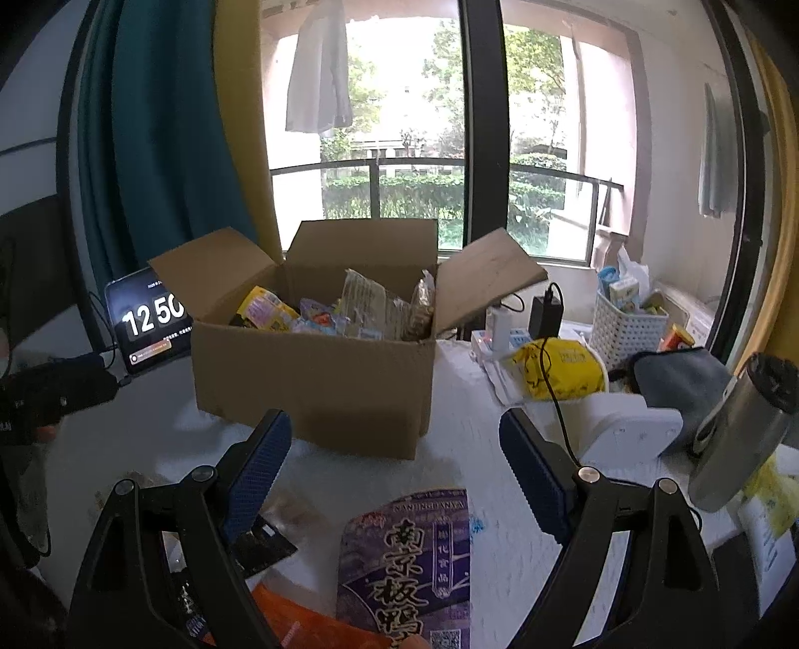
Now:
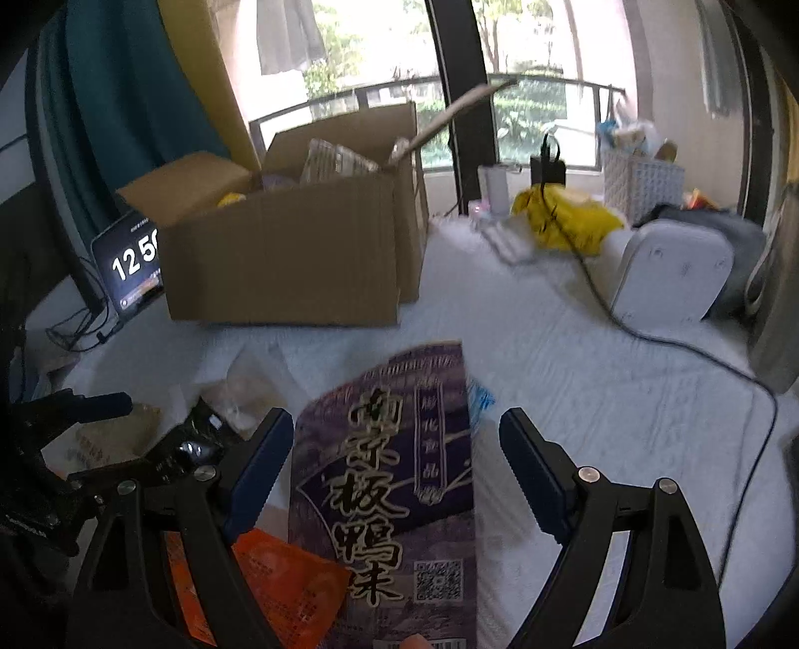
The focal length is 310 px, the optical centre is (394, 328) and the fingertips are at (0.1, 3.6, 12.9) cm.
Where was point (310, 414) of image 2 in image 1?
[353, 533]
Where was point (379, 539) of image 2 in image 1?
[408, 619]
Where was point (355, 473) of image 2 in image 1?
[392, 578]
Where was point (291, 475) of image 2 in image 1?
[338, 574]
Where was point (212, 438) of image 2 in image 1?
[268, 543]
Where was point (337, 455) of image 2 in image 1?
[378, 566]
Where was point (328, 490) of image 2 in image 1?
[372, 588]
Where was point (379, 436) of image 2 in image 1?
[408, 555]
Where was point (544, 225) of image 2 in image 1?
[537, 381]
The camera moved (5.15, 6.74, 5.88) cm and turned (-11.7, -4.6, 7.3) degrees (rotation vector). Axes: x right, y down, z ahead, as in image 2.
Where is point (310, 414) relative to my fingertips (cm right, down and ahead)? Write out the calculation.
Match in image 1: (353, 533)
Lens distortion: large, but it has little effect on this depth
With the camera's turn undone = (353, 533) rotated by (11.7, 4.6, -7.3) degrees = (401, 453)
Disparity in x = 401 − 310 = 91 px
Pixels from centre = 401 − 394 = 7 px
Depth = (focal length × move right − pixels from centre × move ahead) ÷ disparity = (310 × 5.15 − 7 × 5.88) ÷ 91 = (1596.5 − 41.16) ÷ 91 = 1555.34 ÷ 91 = 17.1 cm
Right of the camera ≈ -4.9 cm
Down from the camera ≈ 5.0 cm
Offset = (right, down, depth) − fingertips = (-4.9, 5.0, 17.1) − (0.1, 3.6, 12.9) = (-5.0, 1.4, 4.2) cm
Is that point where the fingertips would close? no
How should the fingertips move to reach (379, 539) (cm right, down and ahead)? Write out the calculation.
Match in image 1: (408, 619)
Lens distortion: too large to triangulate
Depth by eye ≈ 11.2 cm
Right of the camera ≈ -0.6 cm
Down from the camera ≈ 9.3 cm
Offset = (right, down, depth) − fingertips = (-0.6, 9.3, 11.2) − (0.1, 3.6, 12.9) = (-0.7, 5.7, -1.7) cm
Is that point where the fingertips would close? no
